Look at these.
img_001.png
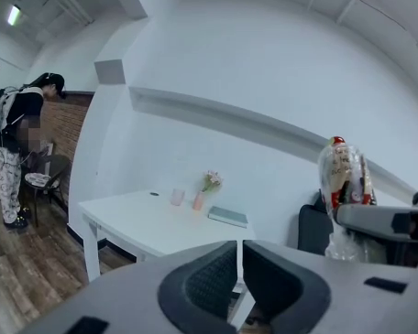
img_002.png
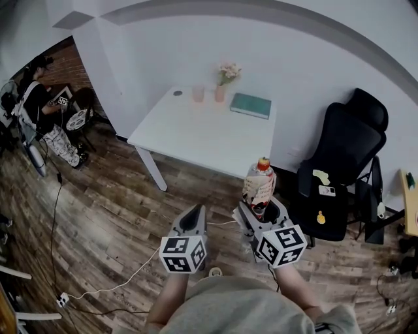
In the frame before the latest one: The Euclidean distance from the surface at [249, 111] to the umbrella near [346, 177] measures 82.1 cm.
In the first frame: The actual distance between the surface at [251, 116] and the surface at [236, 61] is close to 43.5 cm.
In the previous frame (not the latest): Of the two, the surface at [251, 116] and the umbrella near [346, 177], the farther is the surface at [251, 116].
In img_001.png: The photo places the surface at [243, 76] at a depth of 83.9 cm.
